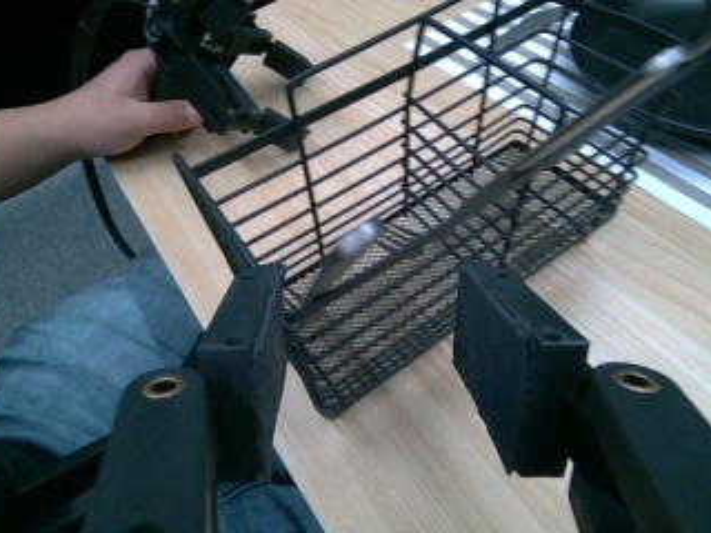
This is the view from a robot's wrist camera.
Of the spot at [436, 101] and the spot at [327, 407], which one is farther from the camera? The spot at [436, 101]
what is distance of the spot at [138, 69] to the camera 36.2 centimetres
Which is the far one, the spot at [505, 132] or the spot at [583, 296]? The spot at [505, 132]
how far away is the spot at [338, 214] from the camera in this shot 31.2 centimetres
